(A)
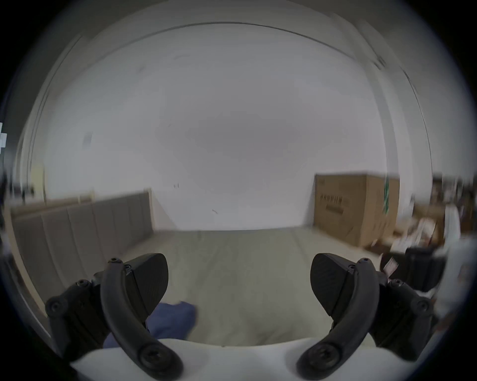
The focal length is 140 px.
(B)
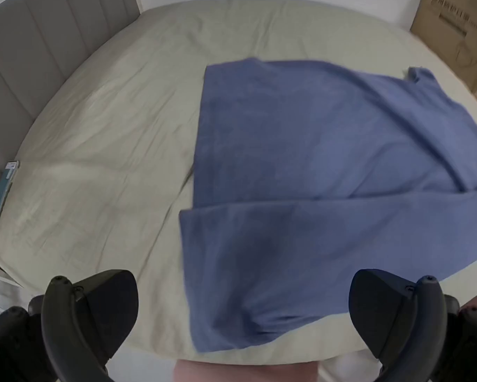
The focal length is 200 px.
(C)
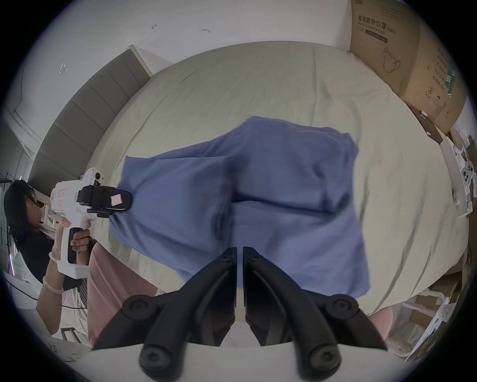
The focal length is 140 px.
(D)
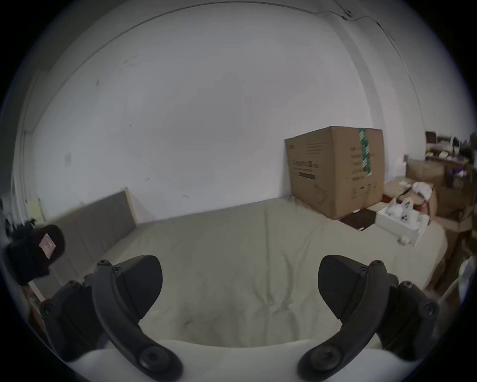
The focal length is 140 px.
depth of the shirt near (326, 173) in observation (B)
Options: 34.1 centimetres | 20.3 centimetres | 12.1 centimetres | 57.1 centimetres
20.3 centimetres
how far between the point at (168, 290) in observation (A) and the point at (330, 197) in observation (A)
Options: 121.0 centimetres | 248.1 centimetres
121.0 centimetres
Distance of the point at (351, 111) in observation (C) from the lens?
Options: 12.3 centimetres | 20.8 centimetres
20.8 centimetres
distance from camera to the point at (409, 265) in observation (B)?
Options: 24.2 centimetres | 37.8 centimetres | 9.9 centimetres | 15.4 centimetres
15.4 centimetres
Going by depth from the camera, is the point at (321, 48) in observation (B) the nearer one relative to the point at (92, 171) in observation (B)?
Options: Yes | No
No
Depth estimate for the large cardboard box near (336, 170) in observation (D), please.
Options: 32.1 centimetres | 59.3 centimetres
59.3 centimetres
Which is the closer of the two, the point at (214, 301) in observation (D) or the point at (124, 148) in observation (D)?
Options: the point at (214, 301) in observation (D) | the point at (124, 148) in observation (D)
the point at (214, 301) in observation (D)
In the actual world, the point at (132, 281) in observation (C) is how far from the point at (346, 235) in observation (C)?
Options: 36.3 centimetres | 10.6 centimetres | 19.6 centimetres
36.3 centimetres
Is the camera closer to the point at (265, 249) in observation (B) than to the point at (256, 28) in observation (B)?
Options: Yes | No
Yes
